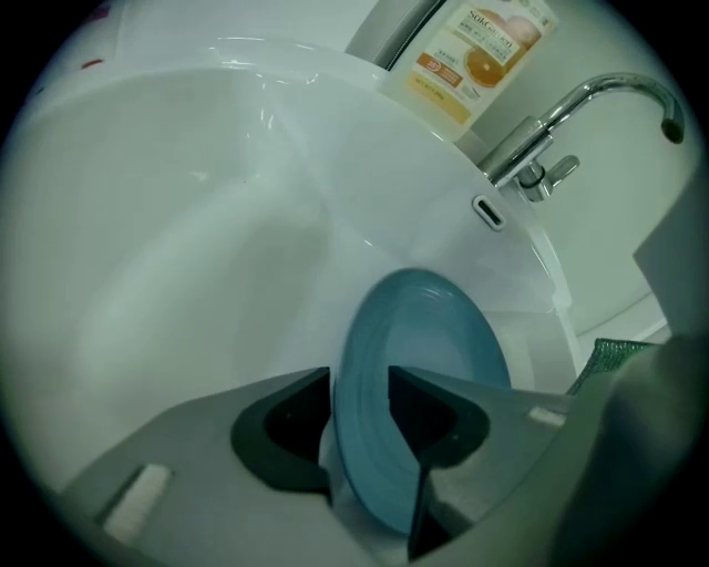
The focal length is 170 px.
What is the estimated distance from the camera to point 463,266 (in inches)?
7.57

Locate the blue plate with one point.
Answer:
(433, 356)

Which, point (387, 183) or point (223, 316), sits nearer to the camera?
point (223, 316)

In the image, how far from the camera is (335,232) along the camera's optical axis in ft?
0.564

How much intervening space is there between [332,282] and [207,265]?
10.6 cm

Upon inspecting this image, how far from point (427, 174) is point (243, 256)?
0.599ft

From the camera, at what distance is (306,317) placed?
0.140 meters

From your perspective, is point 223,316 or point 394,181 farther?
point 394,181

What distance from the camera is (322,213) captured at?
16.7 cm

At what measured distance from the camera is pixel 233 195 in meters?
0.126

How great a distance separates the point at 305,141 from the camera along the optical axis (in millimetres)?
126

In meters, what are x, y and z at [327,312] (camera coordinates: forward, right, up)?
(0.150, -0.026, -0.027)

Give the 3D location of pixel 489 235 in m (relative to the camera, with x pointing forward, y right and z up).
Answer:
(0.164, 0.158, 0.057)

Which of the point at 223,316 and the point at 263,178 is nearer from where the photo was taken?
the point at 223,316

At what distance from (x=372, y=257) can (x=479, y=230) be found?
129 millimetres

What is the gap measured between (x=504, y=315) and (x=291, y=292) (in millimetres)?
324

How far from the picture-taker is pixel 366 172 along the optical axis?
5.64 inches

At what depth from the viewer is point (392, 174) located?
0.466ft
